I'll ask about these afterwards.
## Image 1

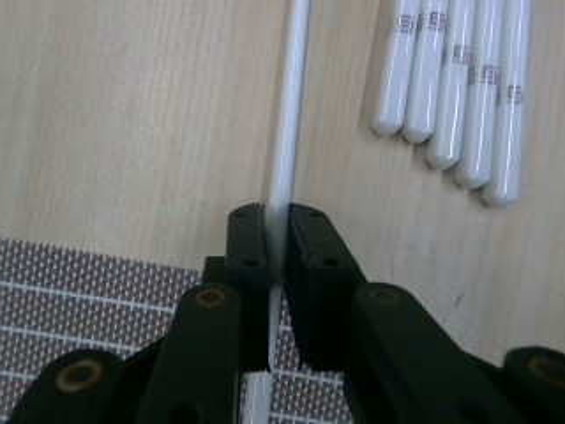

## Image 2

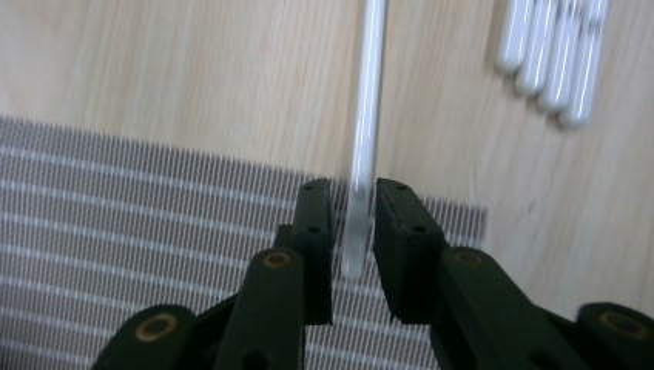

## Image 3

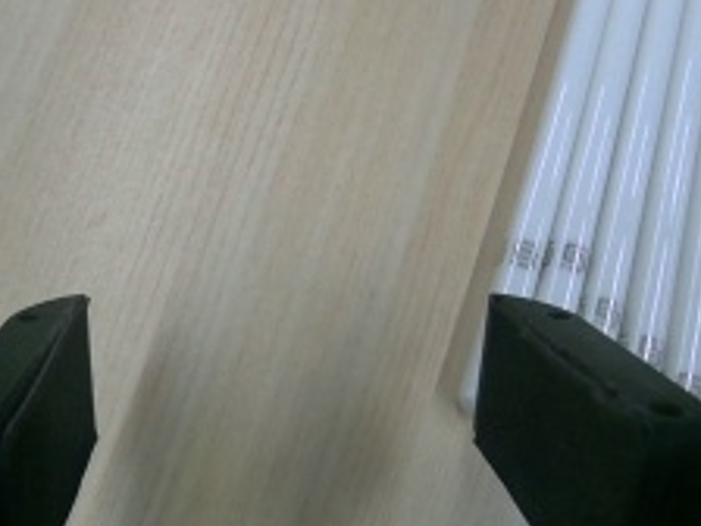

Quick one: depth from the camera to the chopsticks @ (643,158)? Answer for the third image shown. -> 14.1 centimetres
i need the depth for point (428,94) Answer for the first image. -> 11.3 centimetres
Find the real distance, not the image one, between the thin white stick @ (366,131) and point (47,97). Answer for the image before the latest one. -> 12.4 centimetres
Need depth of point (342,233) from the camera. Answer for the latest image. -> 13.7 centimetres
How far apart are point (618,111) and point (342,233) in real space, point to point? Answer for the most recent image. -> 5.8 centimetres
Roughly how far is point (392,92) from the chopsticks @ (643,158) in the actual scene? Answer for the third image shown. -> 4.9 centimetres
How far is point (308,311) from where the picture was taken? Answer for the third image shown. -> 13.2 centimetres
